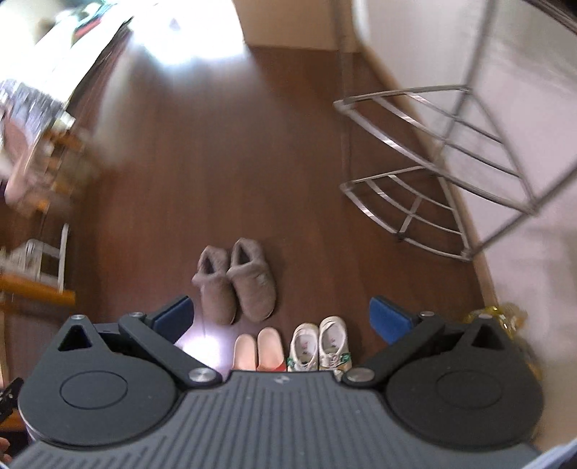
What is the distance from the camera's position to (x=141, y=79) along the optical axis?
5.424ft

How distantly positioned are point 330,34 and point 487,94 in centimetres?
106.8

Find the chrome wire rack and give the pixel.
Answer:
(415, 201)

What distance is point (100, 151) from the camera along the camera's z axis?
145.2 centimetres

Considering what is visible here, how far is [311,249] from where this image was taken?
91.2 centimetres

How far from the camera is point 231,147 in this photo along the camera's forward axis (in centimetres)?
114.8

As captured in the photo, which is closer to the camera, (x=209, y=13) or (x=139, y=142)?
(x=139, y=142)

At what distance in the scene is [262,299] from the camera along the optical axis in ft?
2.806

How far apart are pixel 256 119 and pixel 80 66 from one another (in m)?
2.402

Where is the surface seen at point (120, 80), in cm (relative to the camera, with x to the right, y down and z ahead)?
(-139.3, -132.8, 177.7)

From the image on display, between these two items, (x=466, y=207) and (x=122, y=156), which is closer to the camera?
(x=466, y=207)

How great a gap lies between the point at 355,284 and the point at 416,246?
24.8 cm

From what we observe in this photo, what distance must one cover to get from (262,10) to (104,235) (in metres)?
1.519

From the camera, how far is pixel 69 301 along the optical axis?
42.18 inches

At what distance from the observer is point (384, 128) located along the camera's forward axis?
1.006m

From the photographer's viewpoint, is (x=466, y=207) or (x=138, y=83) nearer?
(x=466, y=207)

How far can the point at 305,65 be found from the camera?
4.103 ft

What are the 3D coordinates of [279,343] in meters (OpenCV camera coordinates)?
(-0.003, 0.357, 0.815)
